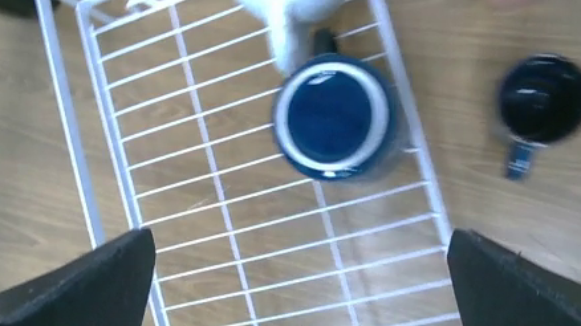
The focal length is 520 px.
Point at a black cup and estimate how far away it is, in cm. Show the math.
Pixel: (545, 93)
Endpoints: (504, 80), (560, 140)
Span in pixels = √((560 - 504)² + (140 - 80)²) = 82 px
Real span ≈ 5.7 cm
Distance = focal length · real span / span in pixels = 520 · 5.7 / 82 = 36.1 cm
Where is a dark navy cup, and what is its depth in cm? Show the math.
Pixel: (336, 106)
Endpoints: (288, 79), (384, 159)
Span in pixels = √((384 - 288)² + (159 - 79)²) = 125 px
Real span ≈ 8.2 cm
Distance = focal length · real span / span in pixels = 520 · 8.2 / 125 = 34.1 cm
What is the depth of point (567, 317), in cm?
8.3
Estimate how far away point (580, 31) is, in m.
0.413
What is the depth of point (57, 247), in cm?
54.9
